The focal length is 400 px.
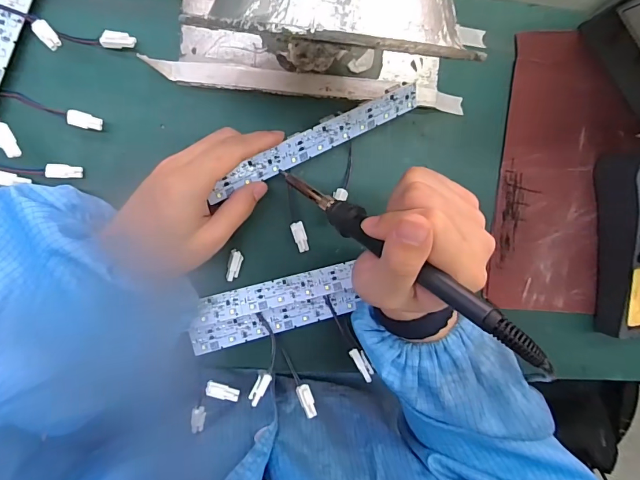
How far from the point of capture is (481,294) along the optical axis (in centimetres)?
38.5

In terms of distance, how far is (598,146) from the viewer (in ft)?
1.274

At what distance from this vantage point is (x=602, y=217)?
1.286ft

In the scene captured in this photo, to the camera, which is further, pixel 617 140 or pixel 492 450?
pixel 617 140

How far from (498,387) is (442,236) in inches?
6.35

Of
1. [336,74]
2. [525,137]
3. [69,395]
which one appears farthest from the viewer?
[525,137]

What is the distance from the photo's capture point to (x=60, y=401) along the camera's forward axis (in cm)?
28.3

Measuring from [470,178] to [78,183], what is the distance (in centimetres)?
33.7

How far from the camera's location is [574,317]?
1.352 feet

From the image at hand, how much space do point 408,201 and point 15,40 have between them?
1.024 feet

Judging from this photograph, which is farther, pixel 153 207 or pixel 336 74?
pixel 336 74

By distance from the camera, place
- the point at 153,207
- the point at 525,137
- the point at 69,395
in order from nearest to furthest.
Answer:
1. the point at 153,207
2. the point at 69,395
3. the point at 525,137

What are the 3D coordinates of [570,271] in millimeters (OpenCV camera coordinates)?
(240, 29, 400)

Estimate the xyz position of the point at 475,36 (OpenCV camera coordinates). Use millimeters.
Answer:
(138, -181, 356)

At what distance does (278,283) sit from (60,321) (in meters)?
0.161

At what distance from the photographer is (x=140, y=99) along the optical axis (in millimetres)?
312

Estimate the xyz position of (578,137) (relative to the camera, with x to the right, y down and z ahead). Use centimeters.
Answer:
(24.4, -9.8, 38.8)

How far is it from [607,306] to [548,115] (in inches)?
7.36

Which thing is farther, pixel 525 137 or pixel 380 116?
pixel 525 137

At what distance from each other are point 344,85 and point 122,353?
27.9 centimetres

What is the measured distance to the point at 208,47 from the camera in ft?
1.041

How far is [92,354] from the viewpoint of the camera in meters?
0.291

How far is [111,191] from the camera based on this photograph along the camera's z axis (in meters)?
0.320
